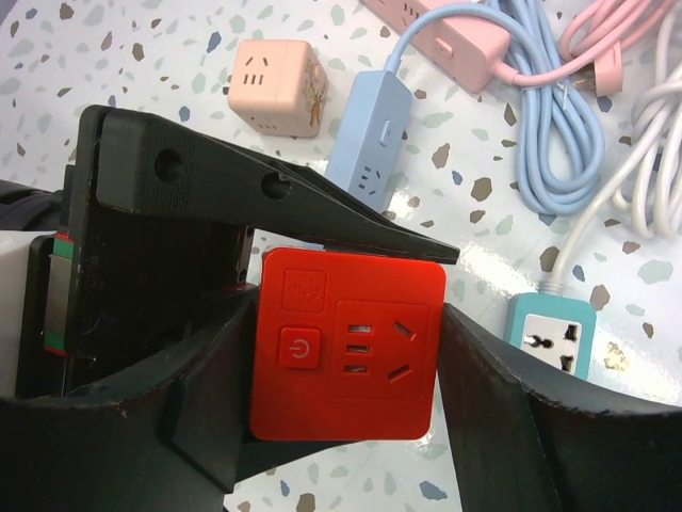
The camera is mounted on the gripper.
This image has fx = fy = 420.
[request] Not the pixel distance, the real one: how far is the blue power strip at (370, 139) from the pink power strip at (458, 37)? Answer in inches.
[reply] Around 3.7 in
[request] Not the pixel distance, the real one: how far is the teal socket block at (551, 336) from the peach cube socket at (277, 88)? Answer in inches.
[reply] Around 10.0 in
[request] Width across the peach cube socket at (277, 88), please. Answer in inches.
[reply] Around 3.0 in
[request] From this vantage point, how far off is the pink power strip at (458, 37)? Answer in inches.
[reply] Around 11.3 in
